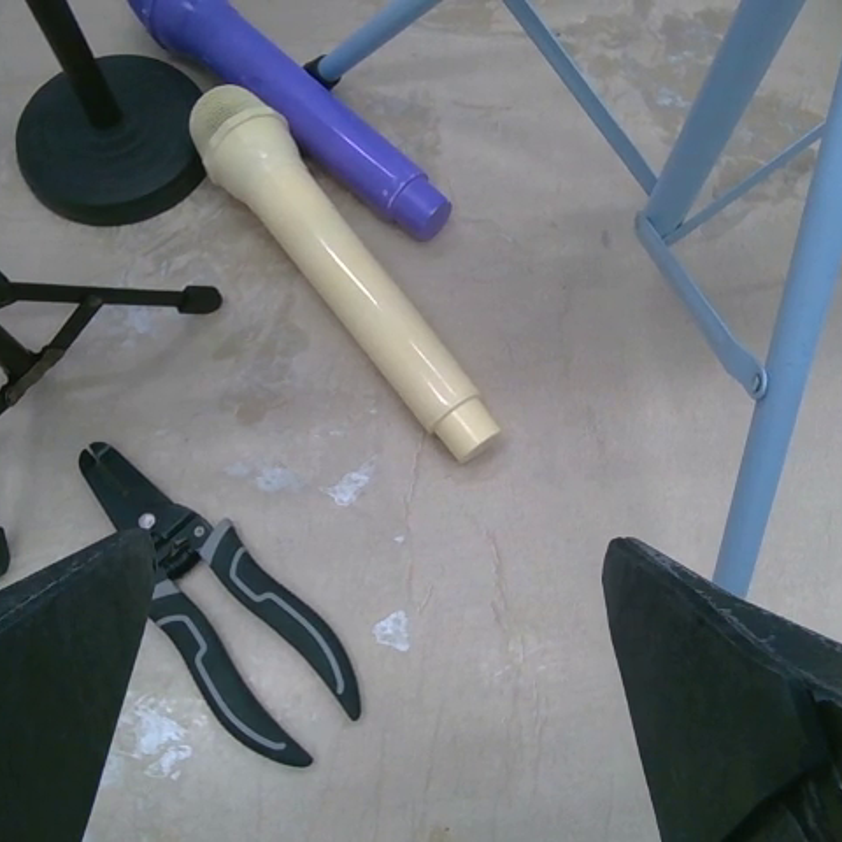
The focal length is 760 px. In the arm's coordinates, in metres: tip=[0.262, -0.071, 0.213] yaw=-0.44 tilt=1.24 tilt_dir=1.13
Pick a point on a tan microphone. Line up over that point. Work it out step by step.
Tan microphone: at (346, 299)
Going straight down, the gripper lands at: (400, 658)
Offset right in the picture ≈ -0.027 m
Offset up in the picture ≈ 0.162 m
Picture right, in the arm's axes = (cos(yaw), sin(yaw)) = (cos(-0.44), sin(-0.44)) = (0.905, -0.426)
Picture up, in the arm's axes = (-sin(yaw), cos(yaw)) = (0.426, 0.905)
Move = offset right * picture right + offset up * picture up = -0.027 * (0.905, -0.426) + 0.162 * (0.426, 0.905) = (0.045, 0.158) m
Goal = tip + move = (0.262, -0.071) + (0.045, 0.158) = (0.307, 0.087) m
Distance to move = sqrt(0.045^2 + 0.158^2) = 0.164 m
Lined up before moving (within 0.02 m)? 0.164 >= 0.02, so no
